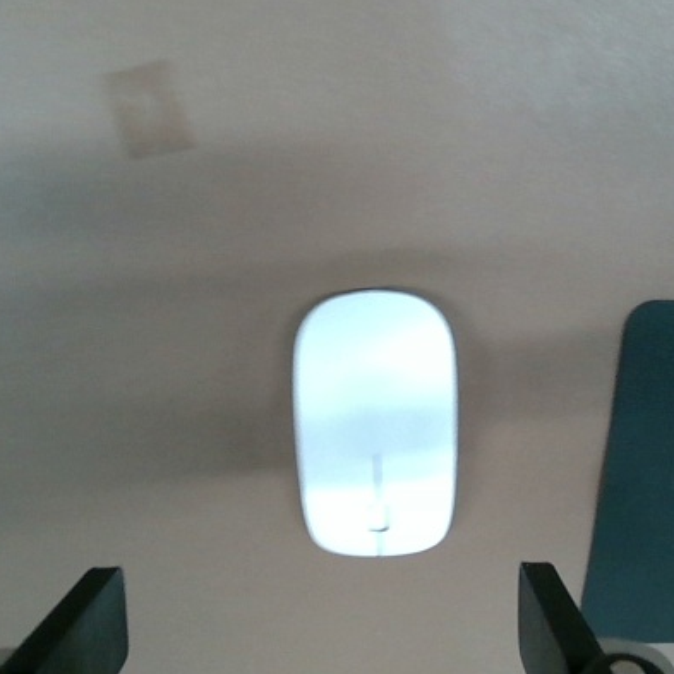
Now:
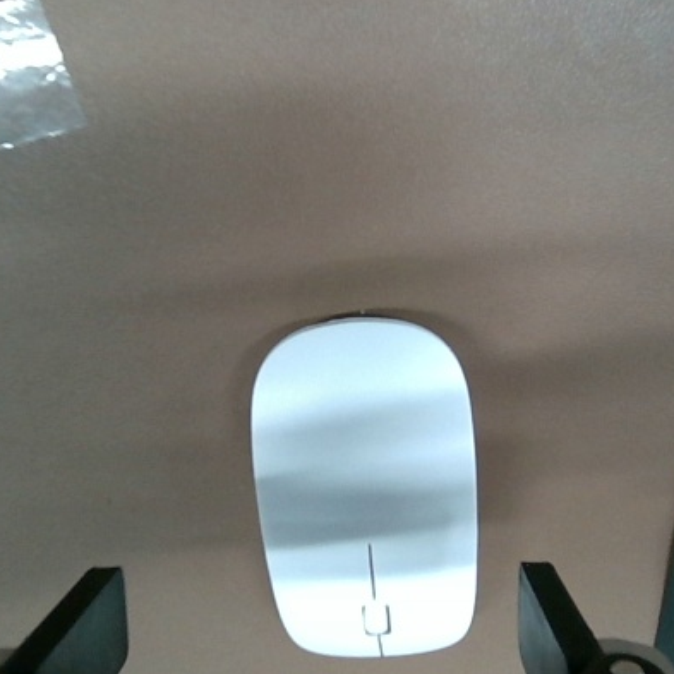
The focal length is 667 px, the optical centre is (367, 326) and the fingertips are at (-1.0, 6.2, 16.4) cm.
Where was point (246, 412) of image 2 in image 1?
[288, 360]
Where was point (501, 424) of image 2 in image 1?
[475, 376]
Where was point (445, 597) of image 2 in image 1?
[429, 505]
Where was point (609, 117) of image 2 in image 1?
[554, 157]
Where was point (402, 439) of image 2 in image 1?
[404, 383]
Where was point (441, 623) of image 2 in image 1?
[426, 525]
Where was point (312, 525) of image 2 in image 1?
[335, 447]
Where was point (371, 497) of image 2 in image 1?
[380, 427]
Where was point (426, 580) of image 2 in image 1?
[416, 491]
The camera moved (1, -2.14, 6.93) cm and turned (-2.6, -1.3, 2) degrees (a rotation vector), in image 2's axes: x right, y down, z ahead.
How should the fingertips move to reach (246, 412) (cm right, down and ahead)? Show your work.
Match in image 1: (288, 360)
Lens distortion: small
Corrected for the turn = (288, 360) rotated by (2.6, 1.3, -2) degrees = (304, 332)
Shift in y = 332 − 412 = -80 px
Pixels from centre = 332 − 326 = 6 px
Depth = (focal length × move down − pixels from centre × move ahead) / shift = (667 × (-2.14) − 6 × 6.93) / (-80) = (-1427.38 − 41.58) / (-80) = -1468.96 / (-80) = 18.4 cm
Right of the camera = (x − centre x) × depth / focal length = (246 − 367) × 18.4 / 667 = -3.3 cm
Down from the camera = (y − centre y) × depth / focal length = (412 − 326) × 18.4 / 667 = 2.4 cm
From the fingertips = (right, down, depth) − fingertips = (-3.3, 2.4, 18.4) − (-1.0, 6.2, 16.4) = (-2.3, -3.8, 2.0) cm
Between the fingers? no
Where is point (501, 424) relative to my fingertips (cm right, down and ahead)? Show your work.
Match in image 1: (475, 376)
Lens distortion: small
Corrected for the turn = (475, 376) rotated by (2.6, 1.3, -2) degrees = (491, 342)
Shift in y = 342 − 424 = -82 px
Pixels from centre = 342 − 326 = 16 px
Depth = (focal length × move down − pixels from centre × move ahead) / shift = (667 × (-2.14) − 16 × 6.93) / (-82) = (-1427.38 − 110.88) / (-82) = -1538.26 / (-82) = 18.8 cm
Right of the camera = (x − centre x) × depth / focal length = (501 − 367) × 18.8 / 667 = 3.8 cm
Down from the camera = (y − centre y) × depth / focal length = (424 − 326) × 18.8 / 667 = 2.8 cm
From the fingertips = (right, down, depth) − fingertips = (3.8, 2.8, 18.8) − (-1.0, 6.2, 16.4) = (4.8, -3.4, 2.4) cm
Between the fingers? no
